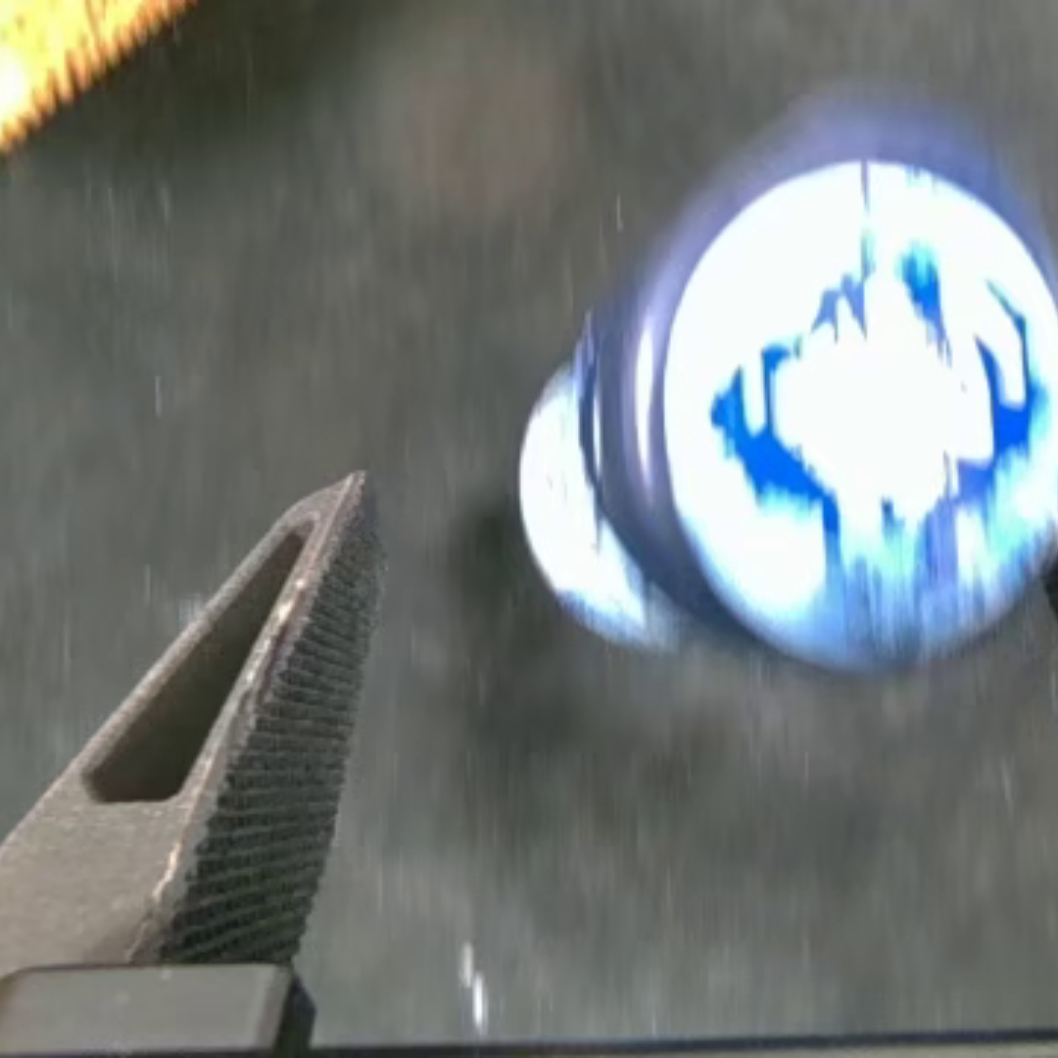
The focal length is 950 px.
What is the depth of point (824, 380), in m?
0.081
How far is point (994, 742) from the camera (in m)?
0.170
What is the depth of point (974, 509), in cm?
8.5
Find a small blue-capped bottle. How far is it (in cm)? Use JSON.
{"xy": [806, 439], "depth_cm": 8.1}
